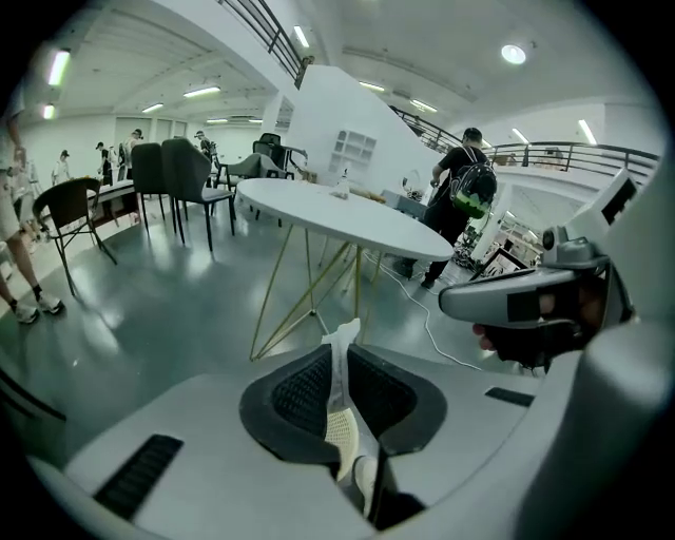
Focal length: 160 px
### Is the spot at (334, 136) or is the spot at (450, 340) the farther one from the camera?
the spot at (334, 136)

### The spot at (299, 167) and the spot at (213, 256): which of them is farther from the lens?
the spot at (299, 167)

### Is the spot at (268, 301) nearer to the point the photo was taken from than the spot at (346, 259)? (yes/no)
yes

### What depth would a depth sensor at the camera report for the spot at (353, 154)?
3.61 m

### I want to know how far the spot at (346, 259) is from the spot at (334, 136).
3.74 m

